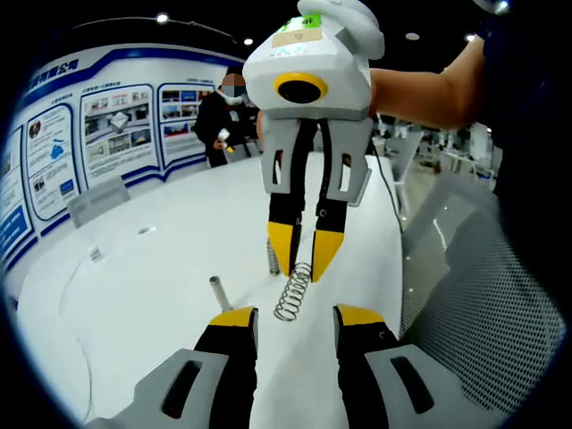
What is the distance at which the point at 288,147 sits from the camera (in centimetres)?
13.4

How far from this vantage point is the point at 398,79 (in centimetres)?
14.6

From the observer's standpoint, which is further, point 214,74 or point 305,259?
point 214,74

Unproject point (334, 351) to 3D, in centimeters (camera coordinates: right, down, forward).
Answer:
(4.4, 13.6, 15.7)

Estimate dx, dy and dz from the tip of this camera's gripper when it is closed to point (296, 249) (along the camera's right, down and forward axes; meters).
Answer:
(0.000, -0.034, 0.036)

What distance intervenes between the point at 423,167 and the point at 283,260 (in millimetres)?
5748

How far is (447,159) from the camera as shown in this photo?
3822mm

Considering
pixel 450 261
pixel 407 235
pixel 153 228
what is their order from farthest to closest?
1. pixel 153 228
2. pixel 407 235
3. pixel 450 261

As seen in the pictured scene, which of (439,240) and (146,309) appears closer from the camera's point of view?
(146,309)

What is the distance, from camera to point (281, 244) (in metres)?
0.144

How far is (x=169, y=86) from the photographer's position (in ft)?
5.159

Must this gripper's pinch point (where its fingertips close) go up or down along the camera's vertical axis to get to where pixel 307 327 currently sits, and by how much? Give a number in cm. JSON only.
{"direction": "down", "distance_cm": 6.3}

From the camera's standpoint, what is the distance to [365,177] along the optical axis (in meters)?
0.121

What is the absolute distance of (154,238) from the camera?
0.379 metres

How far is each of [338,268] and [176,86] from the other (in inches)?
108.34

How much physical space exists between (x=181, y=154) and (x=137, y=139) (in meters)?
0.714

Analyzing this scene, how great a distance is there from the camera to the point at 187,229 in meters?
0.416

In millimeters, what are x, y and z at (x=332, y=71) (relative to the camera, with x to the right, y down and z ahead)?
(18, -68, 65)

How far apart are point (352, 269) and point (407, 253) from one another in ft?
0.438

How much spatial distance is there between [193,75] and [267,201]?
8.689ft

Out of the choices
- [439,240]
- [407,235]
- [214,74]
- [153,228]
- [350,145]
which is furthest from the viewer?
[214,74]

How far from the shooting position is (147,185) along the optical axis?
1.774 meters

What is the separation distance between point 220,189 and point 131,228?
380 mm

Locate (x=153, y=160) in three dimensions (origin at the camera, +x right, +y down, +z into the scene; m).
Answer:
(-1.665, -0.715, 1.765)

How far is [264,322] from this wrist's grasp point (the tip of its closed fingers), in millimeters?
107

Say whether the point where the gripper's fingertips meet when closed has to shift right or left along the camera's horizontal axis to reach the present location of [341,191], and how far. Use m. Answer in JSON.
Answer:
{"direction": "right", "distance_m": 0.031}

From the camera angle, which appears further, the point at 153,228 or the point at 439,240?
the point at 153,228
